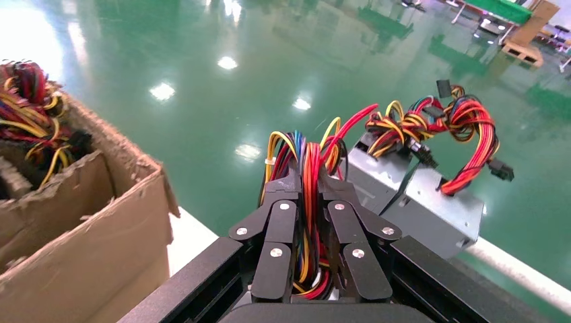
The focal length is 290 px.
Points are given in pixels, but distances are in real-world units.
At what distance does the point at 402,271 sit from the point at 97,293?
32.9 cm

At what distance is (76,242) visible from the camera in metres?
0.240

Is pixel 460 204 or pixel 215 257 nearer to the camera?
pixel 215 257

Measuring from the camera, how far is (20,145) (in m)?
0.299

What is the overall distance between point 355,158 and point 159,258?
28.3 cm

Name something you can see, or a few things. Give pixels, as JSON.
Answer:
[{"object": "wires", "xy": [309, 158]}]

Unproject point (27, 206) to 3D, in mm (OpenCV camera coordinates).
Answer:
(-248, 41, 277)

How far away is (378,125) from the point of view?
0.335m

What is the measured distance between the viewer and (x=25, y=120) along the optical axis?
0.944ft

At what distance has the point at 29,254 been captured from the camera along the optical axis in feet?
0.999

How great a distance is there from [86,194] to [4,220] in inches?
2.78

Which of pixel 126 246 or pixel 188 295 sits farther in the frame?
pixel 126 246

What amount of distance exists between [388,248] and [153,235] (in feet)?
1.037

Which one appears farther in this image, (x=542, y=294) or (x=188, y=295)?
(x=542, y=294)

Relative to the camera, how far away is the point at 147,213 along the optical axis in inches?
12.13

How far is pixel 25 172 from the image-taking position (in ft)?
1.015

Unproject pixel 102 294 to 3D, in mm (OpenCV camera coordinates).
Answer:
(-198, 139, 311)

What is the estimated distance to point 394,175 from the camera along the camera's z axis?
313 mm
